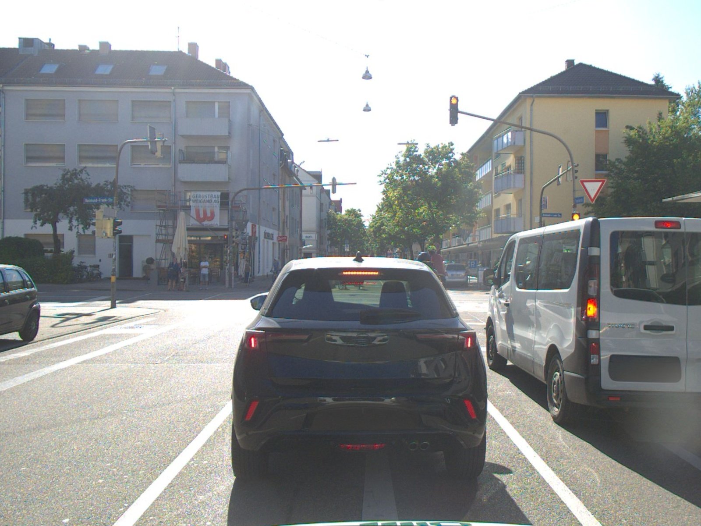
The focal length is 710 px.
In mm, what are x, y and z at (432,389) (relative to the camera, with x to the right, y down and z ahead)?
(520, 765, 4473)

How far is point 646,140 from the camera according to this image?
40.8m

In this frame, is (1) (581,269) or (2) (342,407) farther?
(1) (581,269)

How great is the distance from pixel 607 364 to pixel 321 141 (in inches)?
1643

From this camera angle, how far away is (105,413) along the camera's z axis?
7343 mm

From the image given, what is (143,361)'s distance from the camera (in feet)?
36.5

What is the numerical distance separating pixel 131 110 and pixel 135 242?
828cm

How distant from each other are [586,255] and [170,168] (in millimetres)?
43475

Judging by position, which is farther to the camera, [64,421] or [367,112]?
[367,112]

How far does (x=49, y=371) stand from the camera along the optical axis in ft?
32.5

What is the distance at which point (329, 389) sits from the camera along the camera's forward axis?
446cm

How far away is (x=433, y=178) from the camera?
53209mm

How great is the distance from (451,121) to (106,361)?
46.6 ft

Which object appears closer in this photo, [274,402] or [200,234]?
[274,402]

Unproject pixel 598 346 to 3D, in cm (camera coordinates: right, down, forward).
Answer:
(218, 70, 616)

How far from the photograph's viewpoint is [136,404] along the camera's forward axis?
7.81 metres

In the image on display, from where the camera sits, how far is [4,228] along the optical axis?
4734 cm

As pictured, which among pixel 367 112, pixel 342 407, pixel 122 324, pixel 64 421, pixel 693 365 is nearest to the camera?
pixel 342 407

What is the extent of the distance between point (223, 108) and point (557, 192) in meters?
22.8

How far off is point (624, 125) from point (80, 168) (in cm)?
3618

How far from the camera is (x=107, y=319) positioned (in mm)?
18667

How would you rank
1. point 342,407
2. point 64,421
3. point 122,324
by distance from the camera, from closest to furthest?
point 342,407 → point 64,421 → point 122,324

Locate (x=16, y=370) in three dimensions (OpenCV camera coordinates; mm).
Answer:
(-4772, 1466, 10320)
